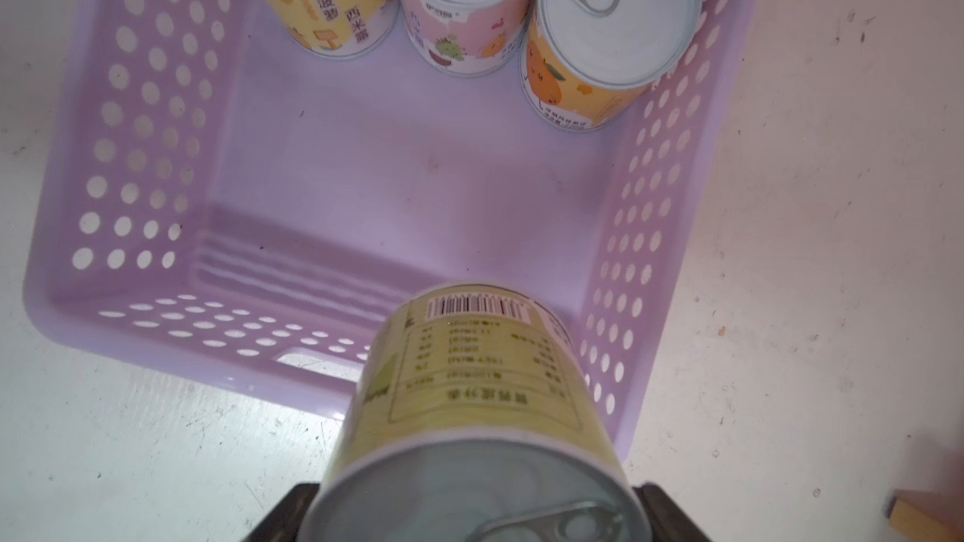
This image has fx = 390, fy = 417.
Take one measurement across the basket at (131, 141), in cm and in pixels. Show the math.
True size: about 25.9 cm
Edges: (60, 115), (698, 200)
Size in the image = sqrt((698 - 60)^2 + (200 - 115)^2) = 644 px
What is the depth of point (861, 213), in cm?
25.4
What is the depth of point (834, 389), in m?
0.261
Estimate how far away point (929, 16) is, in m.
0.248
